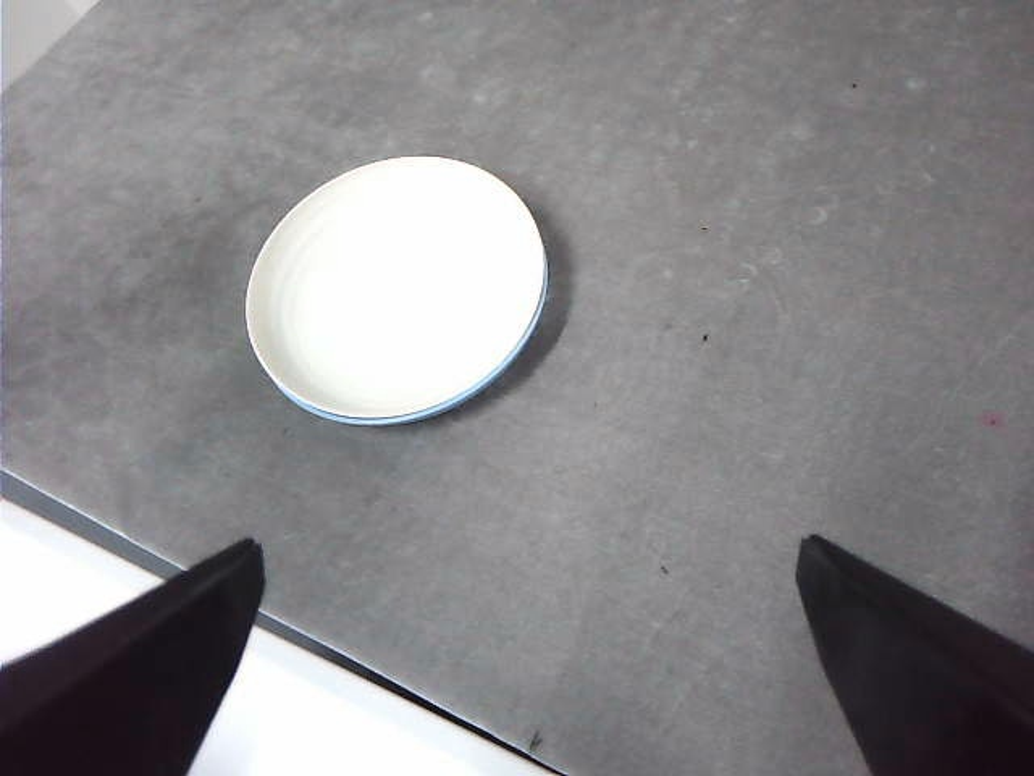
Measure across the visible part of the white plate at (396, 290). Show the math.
Actual size ~ 19.9 cm
Edge pixels: (263, 364), (530, 216)
Apparent size = sqrt((530 - 263)**2 + (364 - 216)**2) = 305 px
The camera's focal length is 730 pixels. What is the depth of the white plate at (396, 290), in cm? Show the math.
Depth = focal length * actual size / apparent size = 730 * 19.9 / 305 = 47.6 cm
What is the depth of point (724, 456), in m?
0.41
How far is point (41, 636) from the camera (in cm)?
43.7
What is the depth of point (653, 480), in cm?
41.1
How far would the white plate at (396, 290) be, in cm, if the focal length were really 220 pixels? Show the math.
Depth = focal length * actual size / apparent size = 220 * 19.9 / 305 = 14.4 cm
